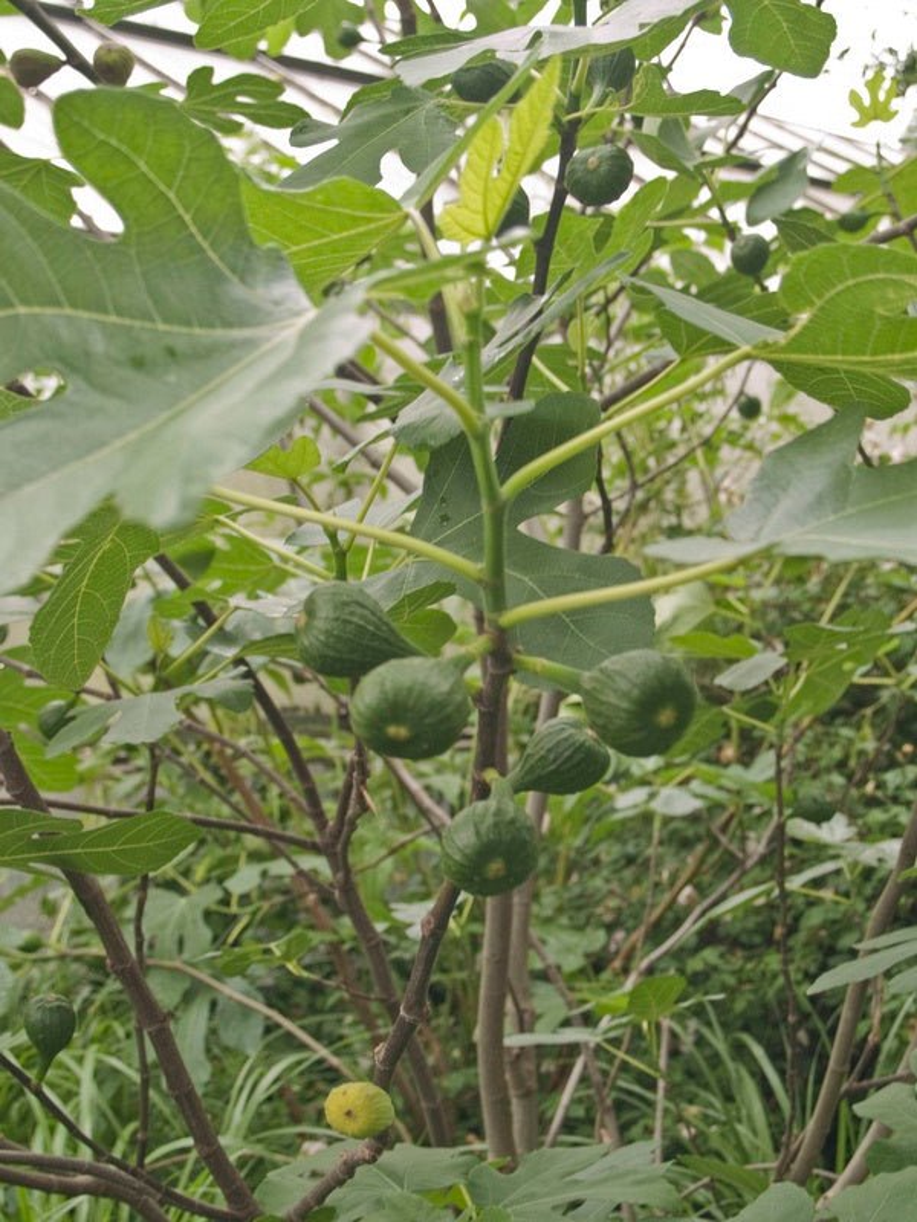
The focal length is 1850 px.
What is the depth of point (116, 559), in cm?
89.3
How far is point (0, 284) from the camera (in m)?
0.65
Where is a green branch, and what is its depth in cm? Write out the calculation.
Location: (356, 530)
Endpoints: (216, 488), (479, 567)
Span in the image = √((479 - 216)² + (567 - 488)²) = 275 px
Real span ≈ 10.4 cm
Depth = focal length · real span / span in the image = 1850 · 10.4 / 275 = 70.0 cm
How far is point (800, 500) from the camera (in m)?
0.71
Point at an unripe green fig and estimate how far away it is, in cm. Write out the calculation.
Location: (346, 631)
Endpoints: (298, 614), (413, 656)
Span in the image = √((413 - 298)² + (656 - 614)²) = 122 px
Real span ≈ 4.8 cm
Depth = focal length · real span / span in the image = 1850 · 4.8 / 122 = 72.8 cm
